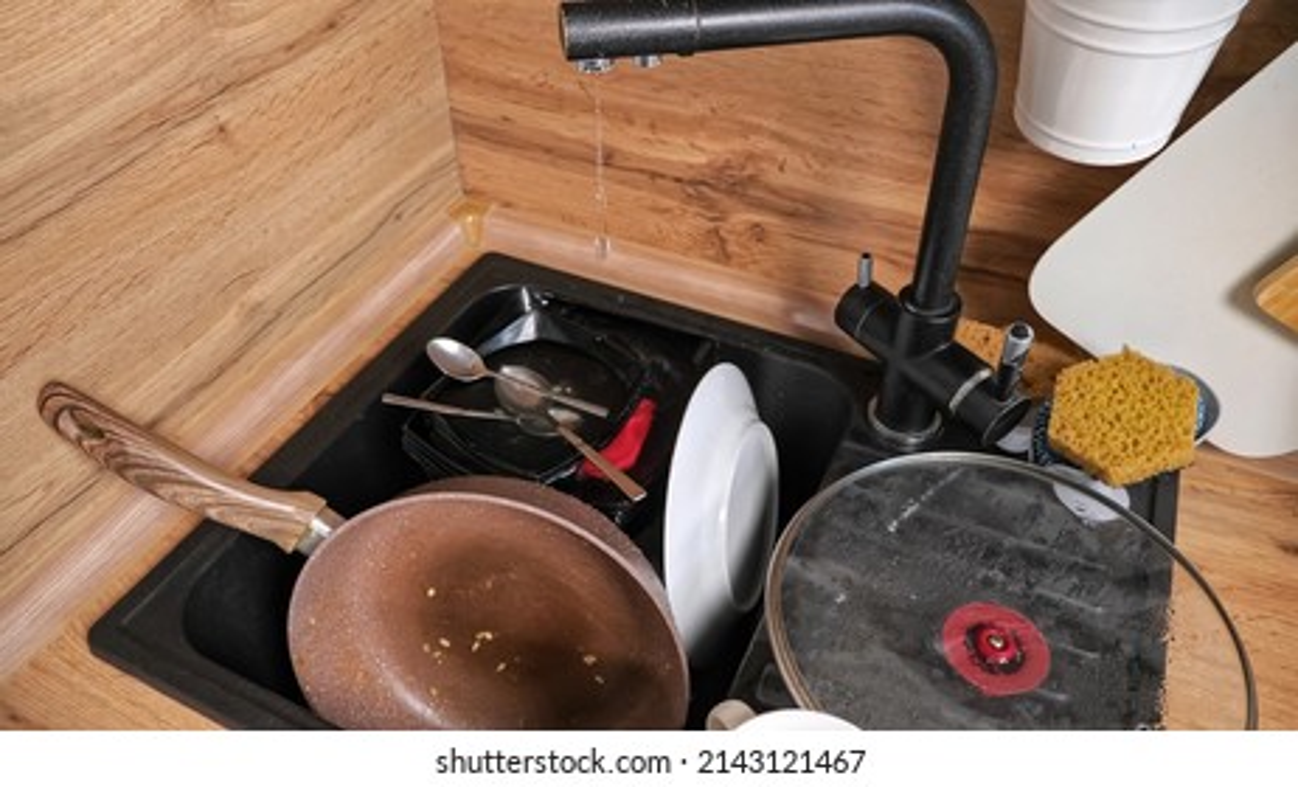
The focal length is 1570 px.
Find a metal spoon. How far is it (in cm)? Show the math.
Position in the image: (479, 369)
Edges: (428, 347), (608, 414)
Apparent size = sqrt((608 - 428)**2 + (414 - 347)**2) = 192 px
Physical size ~ 12.7 cm
Distance from the camera = focal length * physical size / apparent size = 1570 * 12.7 / 192 = 103.8 cm
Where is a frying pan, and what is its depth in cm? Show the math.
Position in the image: (439, 591)
Edges: (40, 411), (686, 687)
Apparent size = sqrt((686 - 40)**2 + (687 - 411)**2) = 702 px
Physical size ~ 40.6 cm
Distance from the camera = focal length * physical size / apparent size = 1570 * 40.6 / 702 = 90.8 cm
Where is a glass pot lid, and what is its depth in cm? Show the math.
Position in the image: (998, 605)
Edges: (774, 566), (1246, 656)
Apparent size = sqrt((1246 - 774)**2 + (656 - 566)**2) = 481 px
Physical size ~ 26.1 cm
Distance from the camera = focal length * physical size / apparent size = 1570 * 26.1 / 481 = 85.2 cm
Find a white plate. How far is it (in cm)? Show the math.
Position in the image: (717, 510)
Edges: (703, 664), (729, 363)
Apparent size = sqrt((729 - 703)**2 + (664 - 363)**2) = 302 px
Physical size ~ 18.1 cm
Distance from the camera = focal length * physical size / apparent size = 1570 * 18.1 / 302 = 94.1 cm
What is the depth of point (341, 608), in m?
0.902
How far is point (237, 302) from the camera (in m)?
0.982
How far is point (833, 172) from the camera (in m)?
0.995
